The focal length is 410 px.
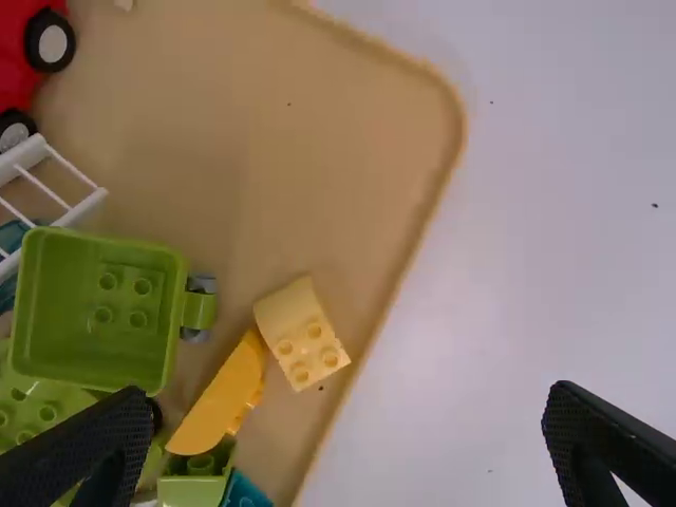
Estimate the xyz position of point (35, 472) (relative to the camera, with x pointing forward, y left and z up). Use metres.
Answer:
(0.061, 0.047, -0.032)

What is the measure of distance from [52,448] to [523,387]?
0.230 m

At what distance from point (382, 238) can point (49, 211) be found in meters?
0.174

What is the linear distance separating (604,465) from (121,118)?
237 mm

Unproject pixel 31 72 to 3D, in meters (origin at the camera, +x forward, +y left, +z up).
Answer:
(0.191, 0.147, 0.086)

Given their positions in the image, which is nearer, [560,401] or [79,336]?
[560,401]

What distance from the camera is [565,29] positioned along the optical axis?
217mm

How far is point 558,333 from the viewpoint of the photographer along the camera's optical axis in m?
0.233

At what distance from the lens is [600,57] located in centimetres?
22.0

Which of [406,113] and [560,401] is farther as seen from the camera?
[406,113]

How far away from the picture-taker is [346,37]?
208 millimetres

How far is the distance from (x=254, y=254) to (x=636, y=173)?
21.5 centimetres

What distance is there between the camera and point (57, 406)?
7.76 inches

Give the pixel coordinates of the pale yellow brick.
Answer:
(301,333)

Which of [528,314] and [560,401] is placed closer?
[560,401]

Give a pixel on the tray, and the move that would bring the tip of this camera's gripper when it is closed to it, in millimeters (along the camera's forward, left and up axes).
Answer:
[255,138], offset (118, 48, 96)

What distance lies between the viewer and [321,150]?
215 millimetres

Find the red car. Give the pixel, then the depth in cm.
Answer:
(21, 54), 18.3 cm

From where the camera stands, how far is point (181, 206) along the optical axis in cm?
21.5

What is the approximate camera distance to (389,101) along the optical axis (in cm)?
21.4
